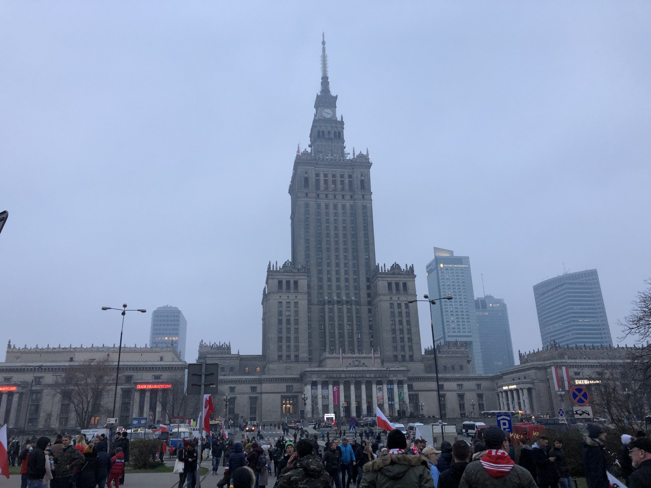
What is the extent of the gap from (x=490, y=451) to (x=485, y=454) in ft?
0.39

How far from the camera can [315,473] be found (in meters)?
8.79

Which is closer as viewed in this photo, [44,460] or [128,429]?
[44,460]

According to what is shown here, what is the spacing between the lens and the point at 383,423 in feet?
80.7

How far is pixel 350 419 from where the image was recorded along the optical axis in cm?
7025

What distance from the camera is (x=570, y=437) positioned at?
25.5 m

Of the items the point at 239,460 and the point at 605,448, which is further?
the point at 605,448

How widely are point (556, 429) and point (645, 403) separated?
33.8m

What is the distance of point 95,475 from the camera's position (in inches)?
671

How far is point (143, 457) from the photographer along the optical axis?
3142 centimetres

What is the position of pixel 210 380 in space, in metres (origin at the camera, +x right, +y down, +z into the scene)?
(-4.54, 5.41, 19.08)

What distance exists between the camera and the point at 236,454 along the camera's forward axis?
15.8 meters

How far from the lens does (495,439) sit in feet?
24.8

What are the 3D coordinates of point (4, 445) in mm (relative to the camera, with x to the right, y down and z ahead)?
(-10866, 6815, 16297)

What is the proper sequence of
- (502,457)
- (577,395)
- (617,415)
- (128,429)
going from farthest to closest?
(128,429)
(617,415)
(577,395)
(502,457)

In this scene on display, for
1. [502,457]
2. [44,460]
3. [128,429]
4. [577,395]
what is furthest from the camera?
[128,429]

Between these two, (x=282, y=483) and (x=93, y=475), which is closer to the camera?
(x=282, y=483)

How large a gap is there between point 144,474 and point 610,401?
85.3ft

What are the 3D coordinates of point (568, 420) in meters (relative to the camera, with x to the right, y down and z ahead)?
(37.53, 27.32, 74.38)

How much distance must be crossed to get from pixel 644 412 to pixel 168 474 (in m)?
56.0

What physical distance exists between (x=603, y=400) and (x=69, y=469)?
2583 centimetres

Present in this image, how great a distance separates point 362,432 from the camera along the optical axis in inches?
2618

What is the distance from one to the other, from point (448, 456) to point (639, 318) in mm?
24026
